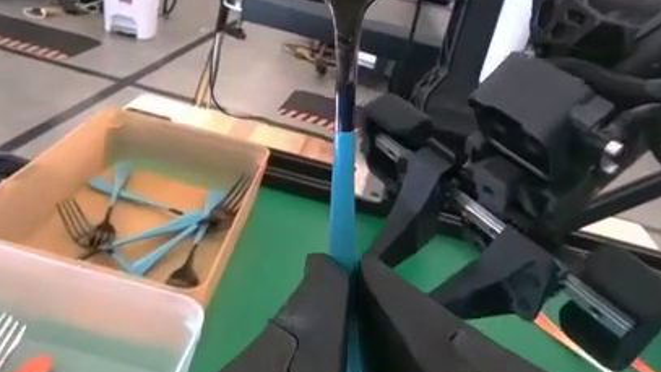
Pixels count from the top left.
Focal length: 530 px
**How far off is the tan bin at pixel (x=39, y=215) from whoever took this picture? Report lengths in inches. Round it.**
Its depth is about 18 inches.

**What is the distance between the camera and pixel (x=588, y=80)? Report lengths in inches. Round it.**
Roughly 11 inches from the viewpoint.

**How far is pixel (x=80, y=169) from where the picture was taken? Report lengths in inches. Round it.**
20 inches, roughly.

